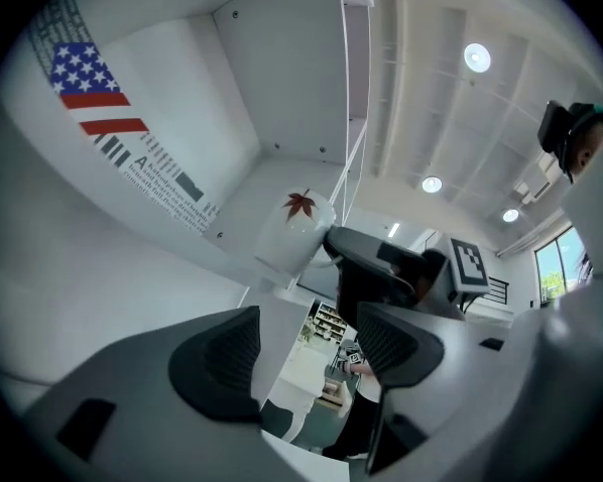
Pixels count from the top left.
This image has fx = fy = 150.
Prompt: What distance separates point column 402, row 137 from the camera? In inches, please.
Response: approximately 137.1 in

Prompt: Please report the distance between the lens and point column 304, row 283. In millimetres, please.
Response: approximately 270 mm

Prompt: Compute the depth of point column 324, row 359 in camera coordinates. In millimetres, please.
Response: approximately 1334 mm

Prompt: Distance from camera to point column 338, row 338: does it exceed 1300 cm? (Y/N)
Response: N

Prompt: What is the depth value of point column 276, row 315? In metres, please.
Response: approximately 0.494 m

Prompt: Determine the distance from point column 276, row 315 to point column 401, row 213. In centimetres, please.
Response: approximately 624.2 cm

